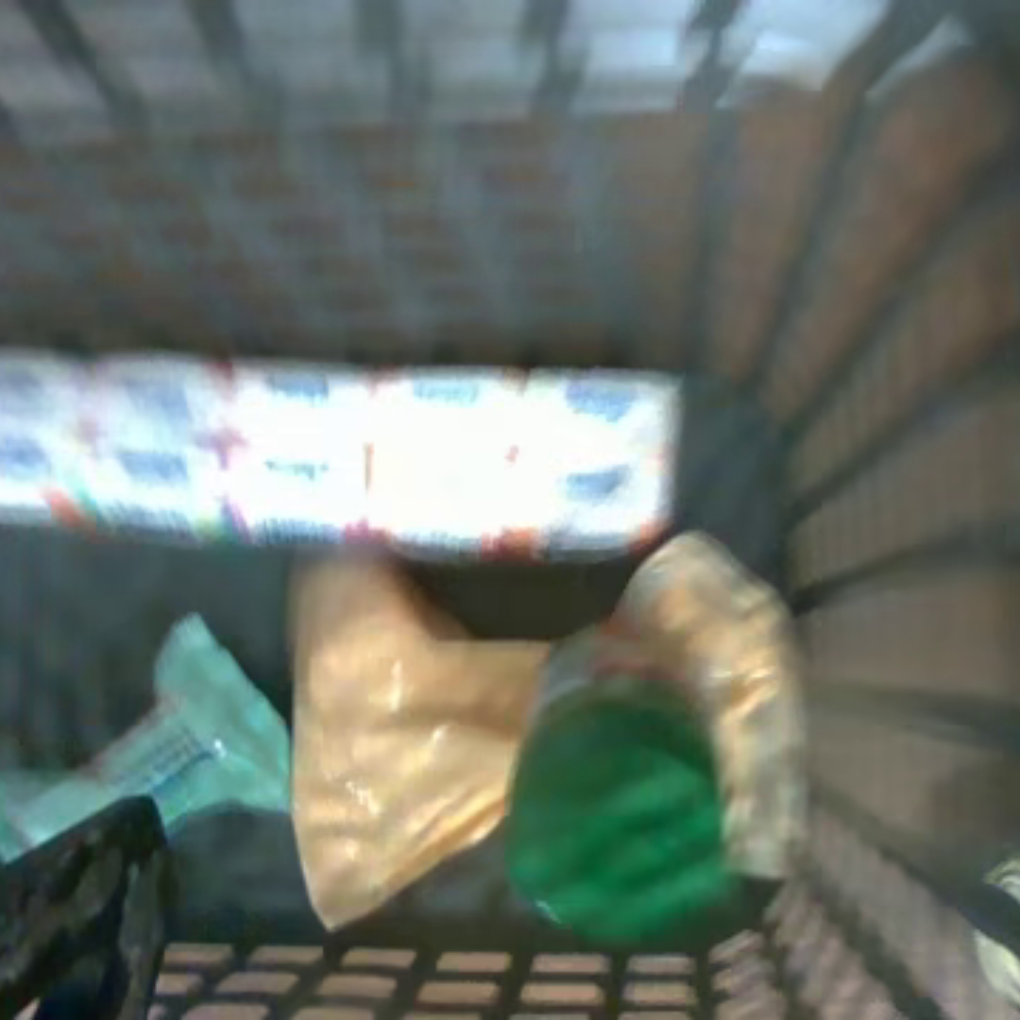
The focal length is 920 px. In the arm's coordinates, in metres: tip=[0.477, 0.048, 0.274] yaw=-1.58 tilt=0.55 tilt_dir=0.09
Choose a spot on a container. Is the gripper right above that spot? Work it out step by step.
Container: at (692, 188)
Spot straight below the gripper: (676, 678)
Offset right in the picture ≈ 0.007 m
Offset up in the picture ≈ 0.148 m
Picture right, in the arm's axes = (cos(yaw), sin(yaw)) = (cos(-1.58), sin(-1.58)) = (-0.009, -1.000)
Picture up, in the arm's axes = (-sin(yaw), cos(yaw)) = (1.000, -0.009)
Move = offset right * picture right + offset up * picture up = 0.007 * (-0.009, -1.000) + 0.148 * (1.000, -0.009) = (0.148, -0.008) m
Goal = tip + move = (0.477, 0.048) + (0.148, -0.008) = (0.625, 0.040) m
Length of the move = sqrt(0.148^2 + (-0.008)^2) = 0.148 m
Lined up (within 0.02 m)? 0.148 >= 0.02, so no
